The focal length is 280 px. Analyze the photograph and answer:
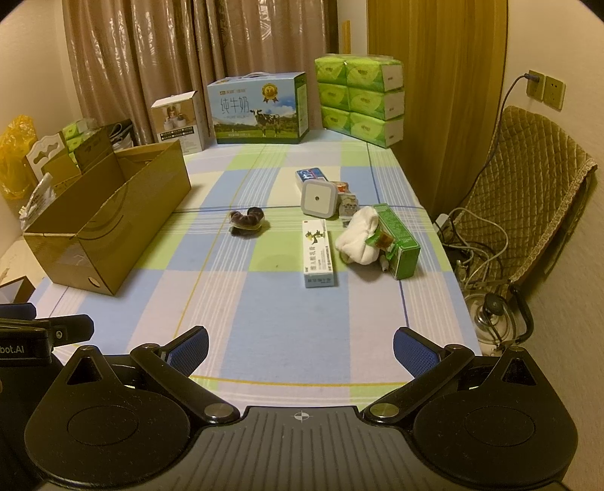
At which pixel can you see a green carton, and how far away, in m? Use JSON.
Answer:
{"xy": [400, 241], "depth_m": 0.366}

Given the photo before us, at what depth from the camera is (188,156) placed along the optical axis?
0.79m

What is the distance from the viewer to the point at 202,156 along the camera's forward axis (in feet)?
2.52

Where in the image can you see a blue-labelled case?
(311,175)

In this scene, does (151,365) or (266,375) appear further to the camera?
(266,375)

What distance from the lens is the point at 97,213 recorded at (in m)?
0.34

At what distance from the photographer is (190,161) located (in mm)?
753

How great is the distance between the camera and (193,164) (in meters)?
0.74

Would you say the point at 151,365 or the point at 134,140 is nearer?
the point at 151,365

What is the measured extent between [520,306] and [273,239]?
0.56m

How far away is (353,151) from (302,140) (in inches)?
6.70

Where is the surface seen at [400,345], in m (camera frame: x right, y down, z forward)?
(0.045, 0.038, 0.118)

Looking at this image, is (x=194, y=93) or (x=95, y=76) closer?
(x=194, y=93)

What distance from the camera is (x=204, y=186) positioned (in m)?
0.63

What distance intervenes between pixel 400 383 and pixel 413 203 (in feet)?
1.23

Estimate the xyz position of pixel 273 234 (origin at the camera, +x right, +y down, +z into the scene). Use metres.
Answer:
(-0.045, -0.048, 0.489)

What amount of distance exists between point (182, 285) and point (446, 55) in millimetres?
973

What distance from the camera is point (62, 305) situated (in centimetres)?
38.0

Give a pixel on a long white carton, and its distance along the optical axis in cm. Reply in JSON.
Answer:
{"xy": [318, 253], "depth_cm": 40.3}

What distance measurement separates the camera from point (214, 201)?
58.2 centimetres
